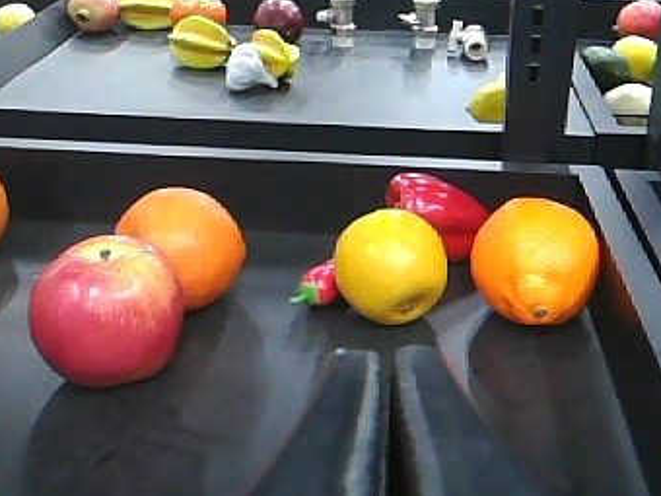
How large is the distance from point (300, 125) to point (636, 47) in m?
0.596

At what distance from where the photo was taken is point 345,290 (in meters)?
0.702

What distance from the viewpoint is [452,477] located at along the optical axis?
8.7 centimetres

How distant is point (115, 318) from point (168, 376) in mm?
73

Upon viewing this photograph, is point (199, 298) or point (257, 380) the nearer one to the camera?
point (257, 380)

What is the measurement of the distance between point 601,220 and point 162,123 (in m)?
0.442

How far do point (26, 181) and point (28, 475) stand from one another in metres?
0.374

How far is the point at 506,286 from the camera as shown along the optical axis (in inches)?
27.06

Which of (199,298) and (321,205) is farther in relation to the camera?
(321,205)

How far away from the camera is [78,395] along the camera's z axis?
63.3cm

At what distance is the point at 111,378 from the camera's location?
61.7cm

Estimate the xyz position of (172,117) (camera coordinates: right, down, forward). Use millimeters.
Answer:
(-156, -128, 946)

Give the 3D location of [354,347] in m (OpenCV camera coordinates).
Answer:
(0.017, 0.071, 0.689)

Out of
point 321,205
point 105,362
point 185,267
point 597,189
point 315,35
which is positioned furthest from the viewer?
point 315,35

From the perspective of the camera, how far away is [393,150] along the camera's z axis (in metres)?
0.932

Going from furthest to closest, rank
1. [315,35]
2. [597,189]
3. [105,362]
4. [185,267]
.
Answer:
[315,35] > [597,189] > [185,267] > [105,362]

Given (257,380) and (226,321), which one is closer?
(257,380)

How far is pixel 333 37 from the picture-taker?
4.870 feet

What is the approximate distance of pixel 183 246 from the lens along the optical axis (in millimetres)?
690

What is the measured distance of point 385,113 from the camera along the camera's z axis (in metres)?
1.191

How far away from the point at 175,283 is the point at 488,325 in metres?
0.234

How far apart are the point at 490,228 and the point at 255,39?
0.678 m

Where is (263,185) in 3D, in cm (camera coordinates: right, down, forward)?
(-6.0, -5.5, 85.6)
